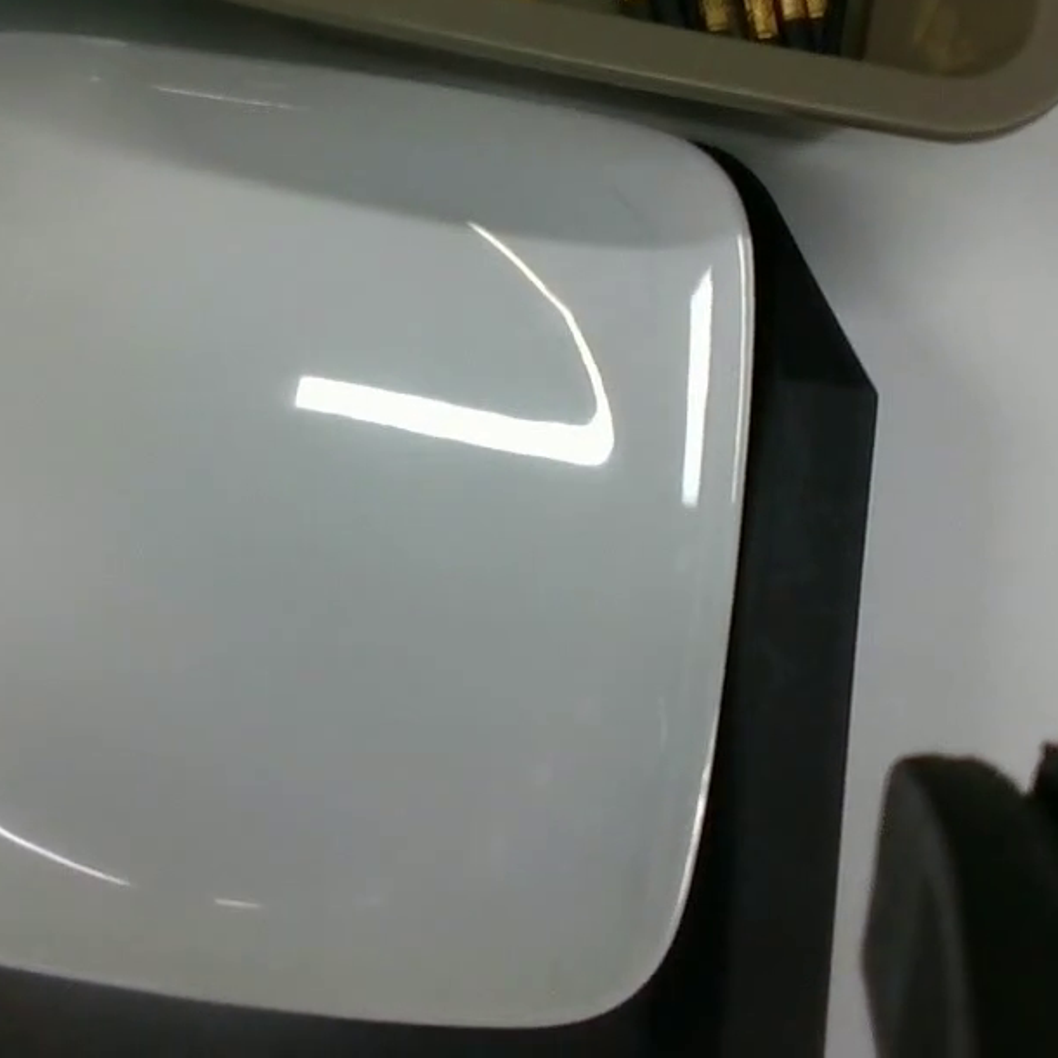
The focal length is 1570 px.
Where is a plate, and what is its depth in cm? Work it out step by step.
Position in the image: (241, 673)
Edges: (191, 996), (327, 71)
Size in pixels = √((327 − 191)² + (996 − 71)²) = 935 px
Actual size ≈ 23.6 cm
Depth = focal length × actual size / size in pixels = 1570 × 23.6 / 935 = 39.6 cm
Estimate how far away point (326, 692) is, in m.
0.394
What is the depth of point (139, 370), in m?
0.407
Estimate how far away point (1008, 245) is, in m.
0.443
